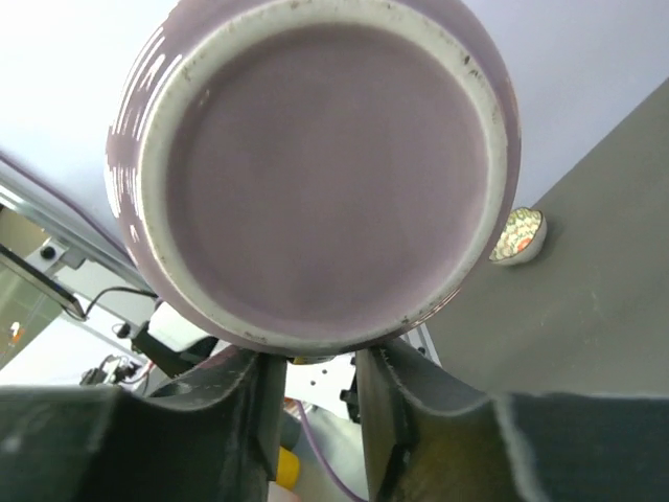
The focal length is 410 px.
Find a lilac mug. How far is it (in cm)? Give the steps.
Position in the image: (315, 154)
Opposite edges: (106, 177), (516, 177)
Size in the image = 516 - 106 = 410 px
Physical size ~ 7.9 cm
Distance = focal length * physical size / size in the image = 410 * 7.9 / 410 = 7.9 cm
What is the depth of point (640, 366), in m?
0.389
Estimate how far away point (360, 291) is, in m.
0.091
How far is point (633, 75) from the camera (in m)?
0.629
